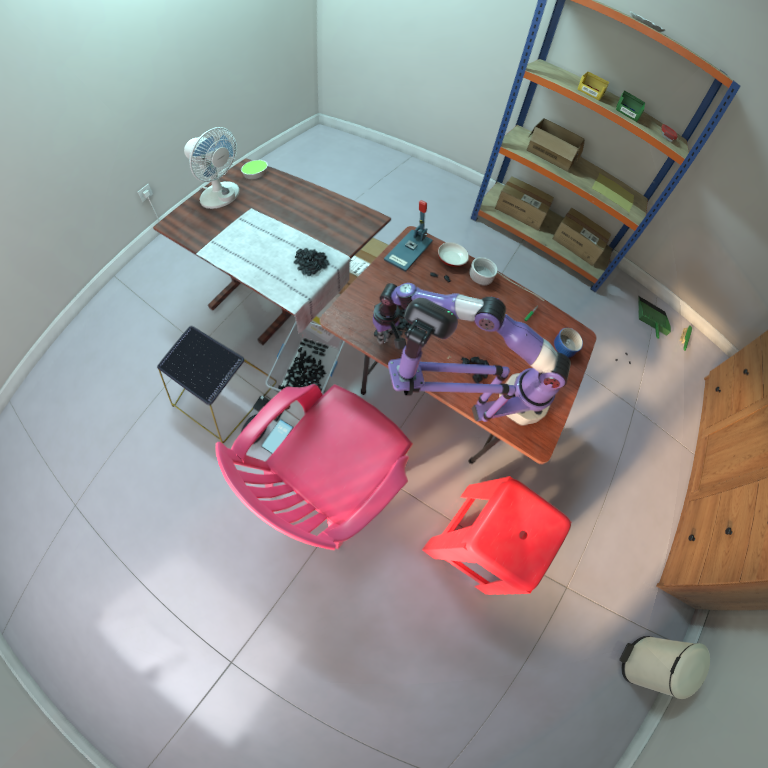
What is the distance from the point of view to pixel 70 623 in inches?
42.15

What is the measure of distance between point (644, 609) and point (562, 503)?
740 millimetres

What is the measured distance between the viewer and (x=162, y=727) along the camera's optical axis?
3.110ft

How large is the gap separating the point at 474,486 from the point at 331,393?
65.2 centimetres

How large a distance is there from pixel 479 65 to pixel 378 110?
87.1 centimetres

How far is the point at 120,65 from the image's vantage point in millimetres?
1045

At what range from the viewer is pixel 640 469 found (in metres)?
1.596

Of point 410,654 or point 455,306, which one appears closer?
point 455,306

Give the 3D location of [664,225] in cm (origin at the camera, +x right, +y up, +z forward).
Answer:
(168.9, 95.5, 173.0)

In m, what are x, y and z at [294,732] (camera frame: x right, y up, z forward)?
(-0.352, -1.373, 1.032)

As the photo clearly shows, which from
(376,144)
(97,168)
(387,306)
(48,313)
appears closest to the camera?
(387,306)

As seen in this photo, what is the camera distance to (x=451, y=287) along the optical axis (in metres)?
1.228

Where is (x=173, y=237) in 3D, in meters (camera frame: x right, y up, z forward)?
(-0.804, 0.559, 1.234)

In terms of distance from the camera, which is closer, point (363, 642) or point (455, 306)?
point (455, 306)

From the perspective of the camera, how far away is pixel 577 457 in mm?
1602

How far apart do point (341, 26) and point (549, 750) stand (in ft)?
13.792

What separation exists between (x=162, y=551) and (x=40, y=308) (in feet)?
4.802

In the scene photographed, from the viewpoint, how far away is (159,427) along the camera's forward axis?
1.508 m

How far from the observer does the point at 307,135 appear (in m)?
2.504

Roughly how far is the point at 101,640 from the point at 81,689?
33.9 cm

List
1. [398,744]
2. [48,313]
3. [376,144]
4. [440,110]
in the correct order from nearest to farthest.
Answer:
[398,744], [48,313], [440,110], [376,144]

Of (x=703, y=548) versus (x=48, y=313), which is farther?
(x=48, y=313)

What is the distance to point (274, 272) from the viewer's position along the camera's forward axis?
118.3 cm
